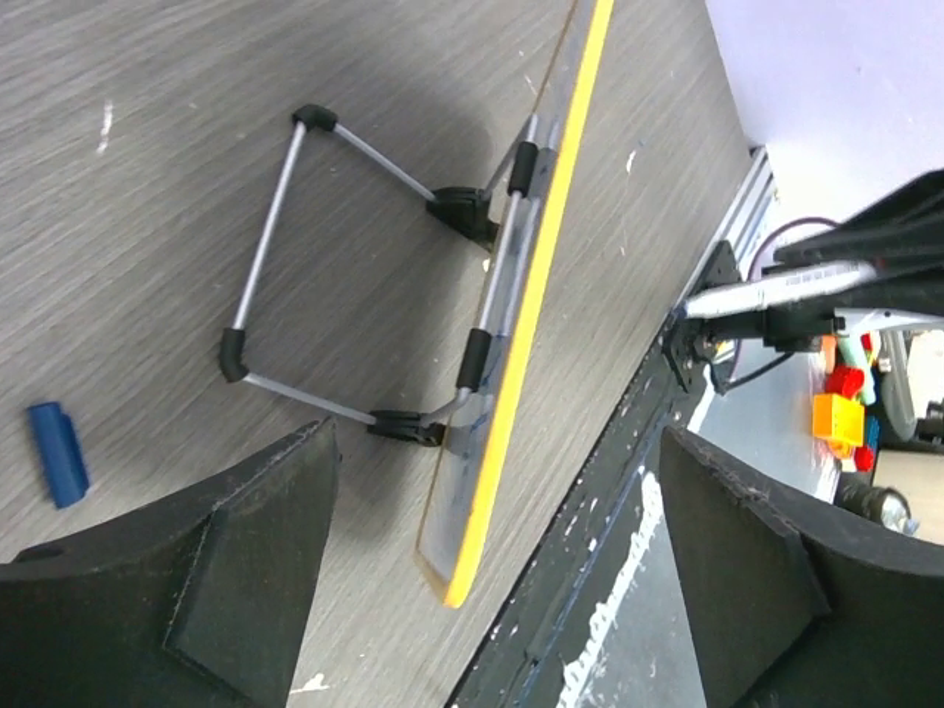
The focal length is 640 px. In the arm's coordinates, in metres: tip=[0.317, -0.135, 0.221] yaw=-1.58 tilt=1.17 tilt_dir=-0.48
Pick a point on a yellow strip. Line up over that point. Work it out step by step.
Yellow strip: pixel (592, 55)
Spot straight below the gripper: (166, 424)
Error right in the image ~ 0.065 m
Error up in the image ~ 0.129 m
Image right, in the arm's axes = (cos(yaw), sin(yaw)) = (cos(-1.58), sin(-1.58)) = (-0.009, -1.000)
Image up, in the arm's axes = (-sin(yaw), cos(yaw)) = (1.000, -0.009)
Move = error right * image right + error up * image up = 0.065 * (-0.009, -1.000) + 0.129 * (1.000, -0.009) = (0.128, -0.066) m
New position = tip + move = (0.317, -0.135) + (0.128, -0.066) = (0.445, -0.201) m
Length of the move = sqrt(0.128**2 + (-0.066)**2) = 0.144 m
Lined up to begin with (within 0.02 m)? 0.144 >= 0.02, so no
